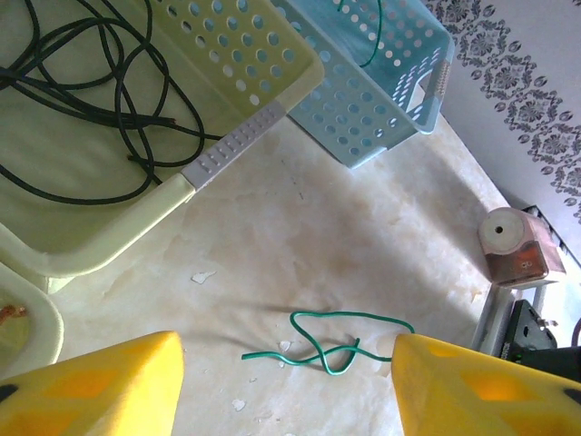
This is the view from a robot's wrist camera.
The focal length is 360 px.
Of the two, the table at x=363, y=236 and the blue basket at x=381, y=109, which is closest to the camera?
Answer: the blue basket
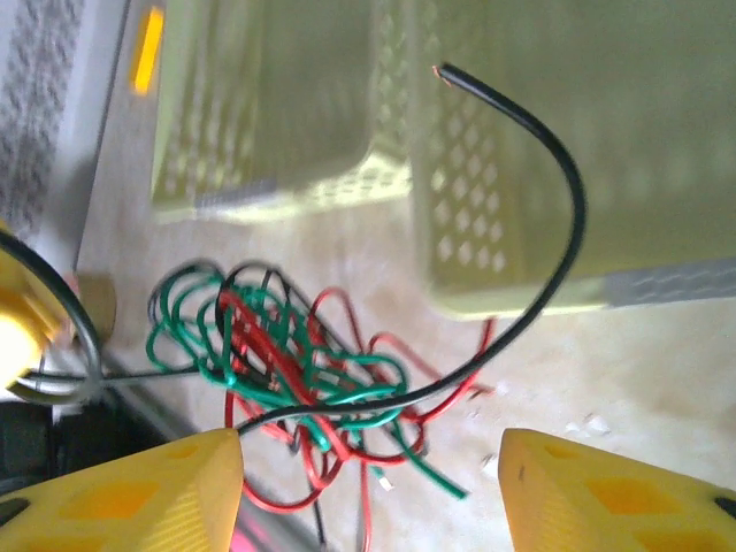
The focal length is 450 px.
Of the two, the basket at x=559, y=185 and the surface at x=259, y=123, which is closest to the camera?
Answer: the basket at x=559, y=185
